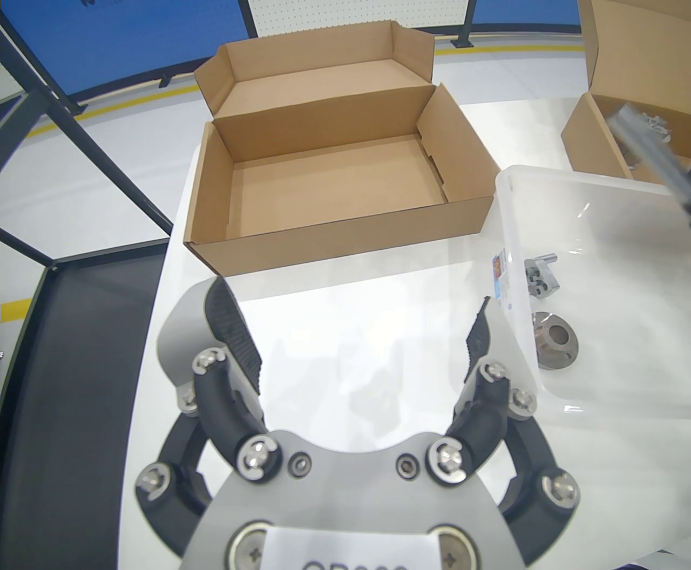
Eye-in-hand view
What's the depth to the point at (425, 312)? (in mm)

Roughly 265 mm.

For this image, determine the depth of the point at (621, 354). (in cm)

That's 23 cm.

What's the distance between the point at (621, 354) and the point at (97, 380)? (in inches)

Around 30 in, point to point.

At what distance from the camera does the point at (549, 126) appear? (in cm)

38 cm or so.

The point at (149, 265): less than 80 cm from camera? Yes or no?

Yes.

